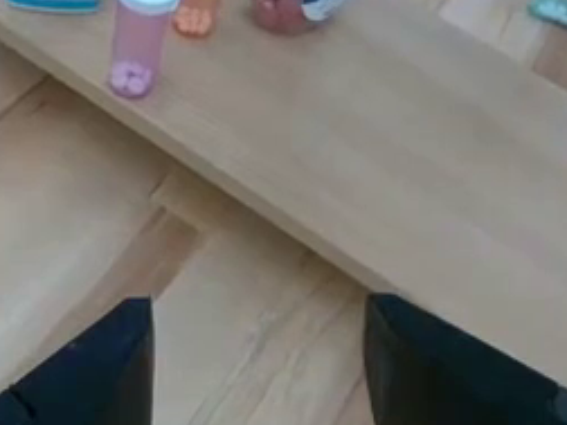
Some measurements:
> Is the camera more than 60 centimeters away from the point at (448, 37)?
No.
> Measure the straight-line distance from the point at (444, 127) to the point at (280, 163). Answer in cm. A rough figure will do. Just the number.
10
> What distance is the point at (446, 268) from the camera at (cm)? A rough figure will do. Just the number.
35
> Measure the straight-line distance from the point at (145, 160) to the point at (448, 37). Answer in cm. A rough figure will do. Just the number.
20
